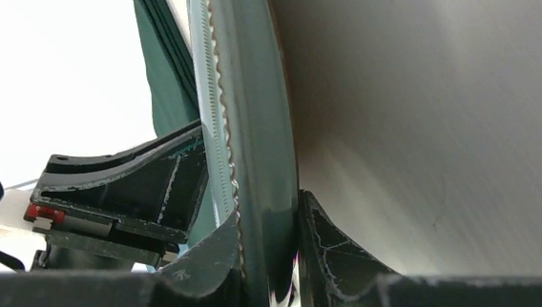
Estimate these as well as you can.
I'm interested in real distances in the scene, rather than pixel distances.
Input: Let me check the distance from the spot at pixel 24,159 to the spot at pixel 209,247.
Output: 95.0 cm
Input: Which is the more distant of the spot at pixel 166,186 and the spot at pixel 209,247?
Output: The spot at pixel 166,186
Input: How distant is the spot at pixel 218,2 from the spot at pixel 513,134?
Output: 6.8 cm
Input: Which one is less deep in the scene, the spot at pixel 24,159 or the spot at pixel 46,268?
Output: The spot at pixel 46,268
